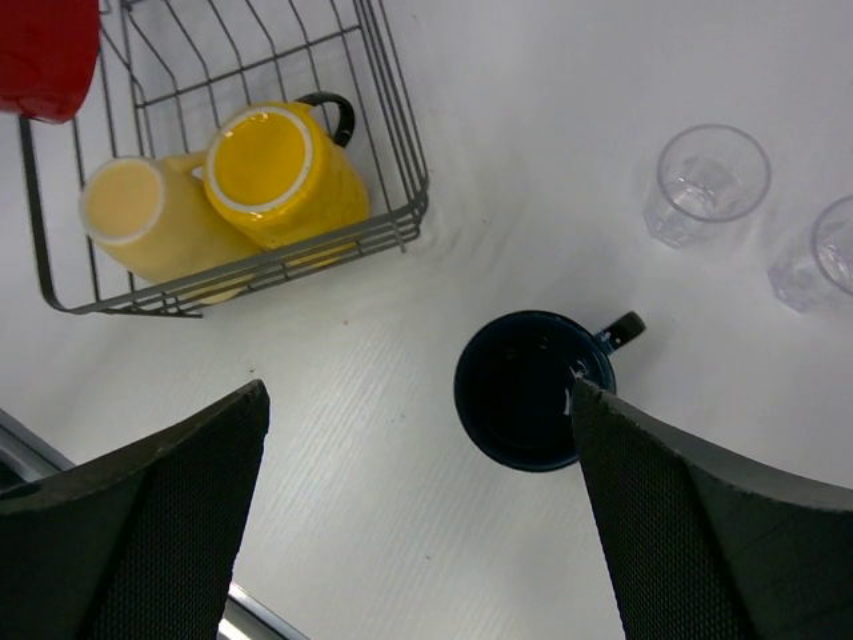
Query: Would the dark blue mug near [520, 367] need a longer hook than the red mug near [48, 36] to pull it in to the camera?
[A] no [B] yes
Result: [B] yes
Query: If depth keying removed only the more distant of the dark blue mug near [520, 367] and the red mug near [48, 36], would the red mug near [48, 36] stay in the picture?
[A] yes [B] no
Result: [A] yes
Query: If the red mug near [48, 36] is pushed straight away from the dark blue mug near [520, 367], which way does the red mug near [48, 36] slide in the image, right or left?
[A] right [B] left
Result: [B] left
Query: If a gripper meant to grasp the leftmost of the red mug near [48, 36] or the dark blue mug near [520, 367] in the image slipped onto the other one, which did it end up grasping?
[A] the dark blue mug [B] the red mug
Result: [A] the dark blue mug
